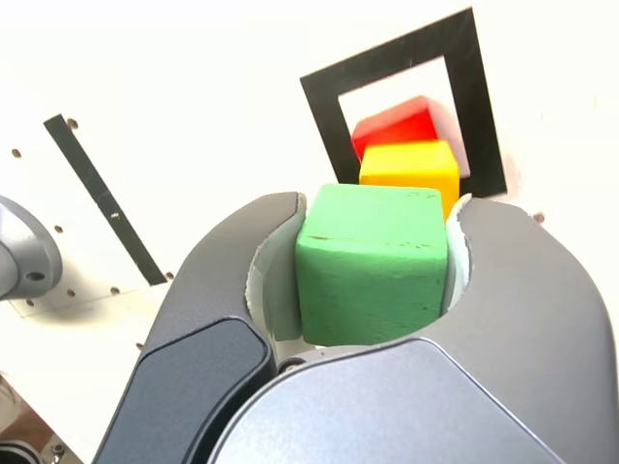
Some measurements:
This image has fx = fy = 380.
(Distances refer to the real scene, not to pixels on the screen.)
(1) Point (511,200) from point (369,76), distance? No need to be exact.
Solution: 115 mm.
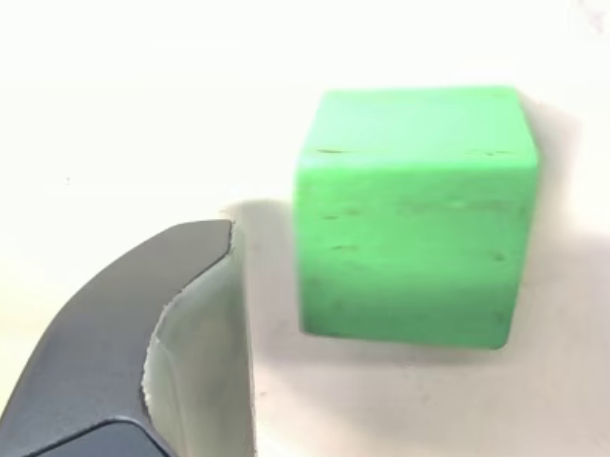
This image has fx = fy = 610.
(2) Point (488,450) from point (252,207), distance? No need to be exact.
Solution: 108 mm.
